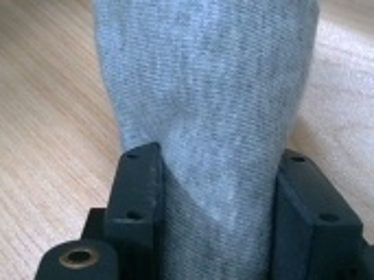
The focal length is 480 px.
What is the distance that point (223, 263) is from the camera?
3.24 inches

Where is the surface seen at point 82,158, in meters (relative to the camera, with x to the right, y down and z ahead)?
(-0.032, 0.006, 0.146)

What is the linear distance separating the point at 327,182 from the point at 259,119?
0.054 ft

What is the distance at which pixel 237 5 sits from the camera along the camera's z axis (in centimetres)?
7.8

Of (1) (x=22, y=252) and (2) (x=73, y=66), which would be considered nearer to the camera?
(1) (x=22, y=252)

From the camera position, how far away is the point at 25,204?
0.479ft

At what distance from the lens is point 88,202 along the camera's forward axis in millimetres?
138

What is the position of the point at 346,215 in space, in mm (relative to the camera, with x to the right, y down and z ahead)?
(25, 12, 73)

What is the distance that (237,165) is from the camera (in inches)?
3.26

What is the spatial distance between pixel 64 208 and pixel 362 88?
90 mm

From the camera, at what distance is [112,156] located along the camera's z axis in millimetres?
142

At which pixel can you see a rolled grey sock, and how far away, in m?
(208, 93), 0.081 m

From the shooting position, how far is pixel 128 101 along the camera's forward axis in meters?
0.09

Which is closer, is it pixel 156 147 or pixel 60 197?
pixel 156 147

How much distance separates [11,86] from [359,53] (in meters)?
0.12

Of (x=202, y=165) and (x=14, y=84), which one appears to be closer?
(x=202, y=165)

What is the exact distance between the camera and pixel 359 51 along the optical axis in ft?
0.42
